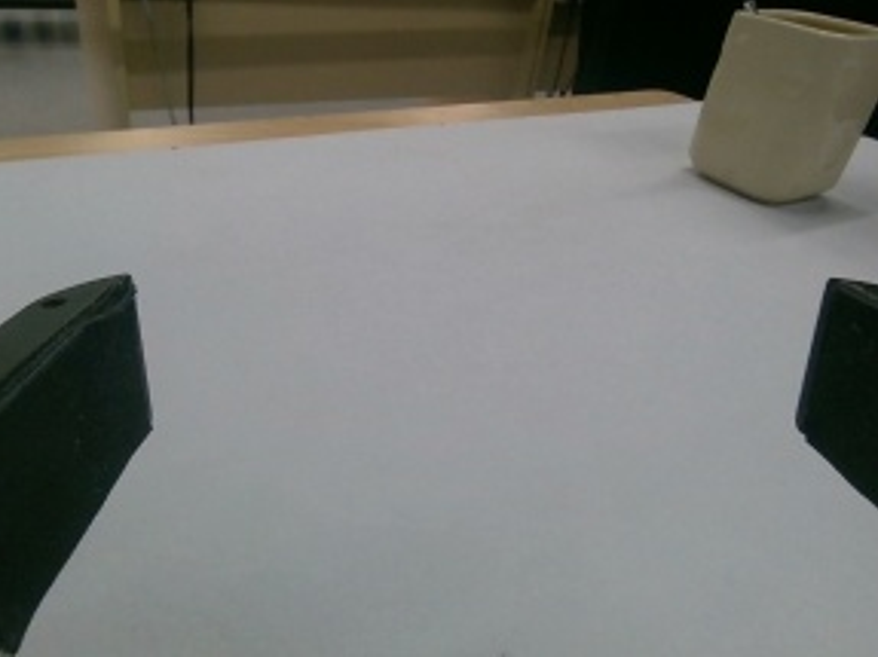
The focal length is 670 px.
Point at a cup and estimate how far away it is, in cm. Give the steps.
Position in the image: (806, 62)
Edge pixels: (714, 77), (862, 128)
Size in the image = √((862 - 714)² + (128 - 77)²) = 157 px
Physical size ≈ 9.5 cm
Depth = focal length × physical size / size in the image = 670 × 9.5 / 157 = 40.5 cm
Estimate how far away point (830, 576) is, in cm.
18.9
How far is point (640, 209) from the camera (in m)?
0.41
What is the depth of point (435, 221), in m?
0.36
